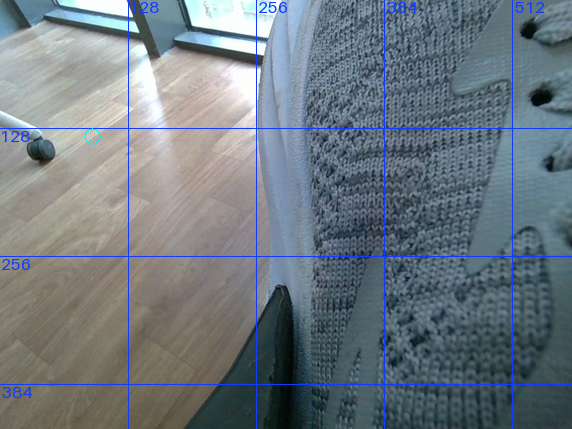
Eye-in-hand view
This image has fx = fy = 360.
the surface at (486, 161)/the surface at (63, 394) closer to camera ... the surface at (486, 161)
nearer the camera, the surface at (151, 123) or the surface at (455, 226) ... the surface at (455, 226)
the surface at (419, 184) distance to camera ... 7.1 centimetres
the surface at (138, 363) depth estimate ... 57.6 centimetres
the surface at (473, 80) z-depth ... 7.1 centimetres
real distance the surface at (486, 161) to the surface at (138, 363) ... 63.0 centimetres
